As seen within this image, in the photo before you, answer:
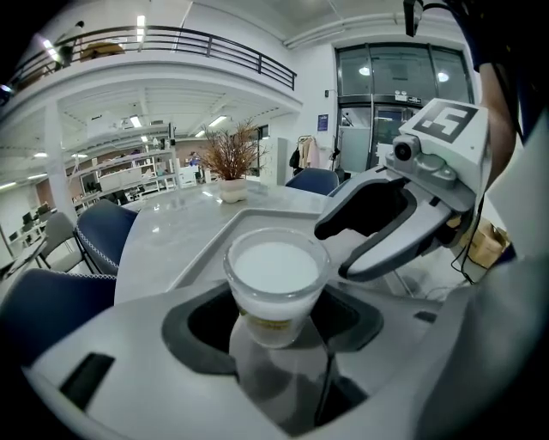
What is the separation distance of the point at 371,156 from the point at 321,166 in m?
1.320

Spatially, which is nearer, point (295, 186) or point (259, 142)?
point (295, 186)

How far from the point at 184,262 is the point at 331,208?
0.233 m

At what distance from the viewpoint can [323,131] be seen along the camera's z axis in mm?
2945

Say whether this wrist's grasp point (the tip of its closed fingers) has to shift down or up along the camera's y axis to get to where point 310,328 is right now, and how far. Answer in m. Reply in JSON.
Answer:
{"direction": "down", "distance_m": 0.059}

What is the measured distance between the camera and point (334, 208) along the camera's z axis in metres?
0.129

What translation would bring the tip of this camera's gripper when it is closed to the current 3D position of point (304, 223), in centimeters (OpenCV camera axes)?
(5.9, -3.8, 17.6)

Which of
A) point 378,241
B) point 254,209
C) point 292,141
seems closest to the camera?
point 378,241

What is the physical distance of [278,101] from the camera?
8.521ft

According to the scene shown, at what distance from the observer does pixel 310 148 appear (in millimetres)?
2879

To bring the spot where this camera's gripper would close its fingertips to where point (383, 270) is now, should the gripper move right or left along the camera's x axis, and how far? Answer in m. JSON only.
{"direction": "right", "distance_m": 0.062}

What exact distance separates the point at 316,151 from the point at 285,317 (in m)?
3.615

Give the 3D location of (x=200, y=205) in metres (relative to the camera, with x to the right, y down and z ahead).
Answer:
(-0.261, -0.037, 0.419)

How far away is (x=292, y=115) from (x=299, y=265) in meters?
4.595

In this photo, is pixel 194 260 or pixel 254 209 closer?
pixel 194 260

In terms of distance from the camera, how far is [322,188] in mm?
836

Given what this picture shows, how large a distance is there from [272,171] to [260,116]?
221.2 cm

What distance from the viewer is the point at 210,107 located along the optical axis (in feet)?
9.624

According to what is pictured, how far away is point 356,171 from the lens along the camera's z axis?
301.5cm

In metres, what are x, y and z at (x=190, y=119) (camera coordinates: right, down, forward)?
(-2.858, -3.297, 3.293)

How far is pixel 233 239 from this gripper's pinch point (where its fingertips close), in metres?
0.143

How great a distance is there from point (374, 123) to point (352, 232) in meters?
3.815

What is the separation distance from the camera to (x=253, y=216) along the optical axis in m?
0.301

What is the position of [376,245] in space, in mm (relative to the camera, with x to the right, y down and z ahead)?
(68, 19, 73)

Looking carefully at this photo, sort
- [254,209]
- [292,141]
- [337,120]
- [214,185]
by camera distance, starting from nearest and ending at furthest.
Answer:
[254,209]
[214,185]
[337,120]
[292,141]

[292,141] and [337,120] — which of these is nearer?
[337,120]

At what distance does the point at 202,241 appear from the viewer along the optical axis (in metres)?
0.239
